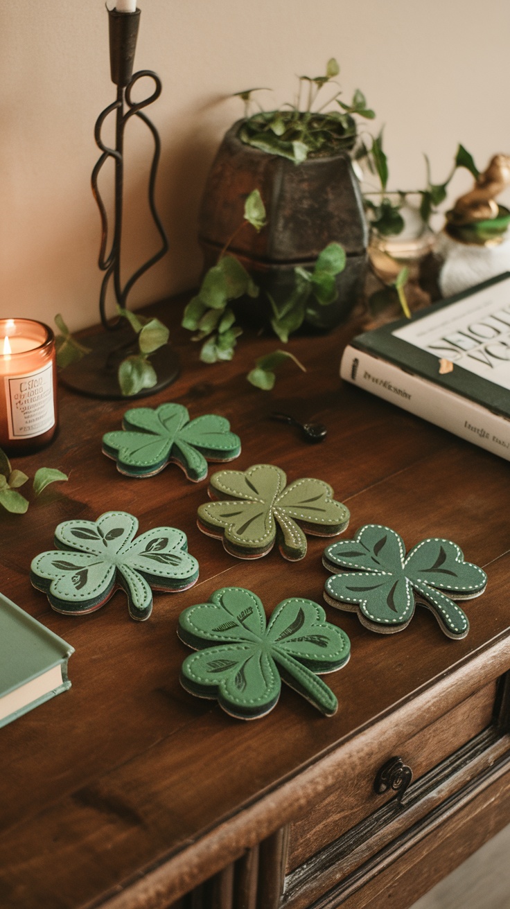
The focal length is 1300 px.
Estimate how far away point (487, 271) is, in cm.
117.2
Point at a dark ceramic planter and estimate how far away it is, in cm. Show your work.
Location: (290, 223)
Endpoints: (215, 157), (359, 290)
Span in pixels = √((359 - 215)² + (290 - 157)²) = 196 px
Actual span ≈ 15.6 cm
Distance = focal length × actual span / span in pixels = 1300 × 15.6 / 196 = 103.5 cm
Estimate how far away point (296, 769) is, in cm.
73.4
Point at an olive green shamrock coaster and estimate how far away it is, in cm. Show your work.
Location: (112, 565)
Endpoints: (30, 571), (195, 559)
Span in pixels = √((195 - 30)² + (571 - 559)²) = 165 px
Actual span ≈ 10.6 cm
Distance = focal length × actual span / span in pixels = 1300 × 10.6 / 165 = 83.5 cm
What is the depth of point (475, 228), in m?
1.163
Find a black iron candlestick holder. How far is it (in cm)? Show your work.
Location: (110, 262)
Endpoints: (116, 396), (129, 14)
Span in pixels = √((129 - 116)² + (396 - 14)²) = 382 px
Actual span ≈ 29.8 cm
Distance = focal length × actual span / span in pixels = 1300 × 29.8 / 382 = 101.4 cm
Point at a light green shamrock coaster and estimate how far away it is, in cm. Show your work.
Location: (259, 652)
Endpoints: (179, 637), (346, 660)
Span in pixels = √((346 - 179)² + (660 - 637)²) = 169 px
Actual span ≈ 10.1 cm
Distance = focal length × actual span / span in pixels = 1300 × 10.1 / 169 = 77.7 cm
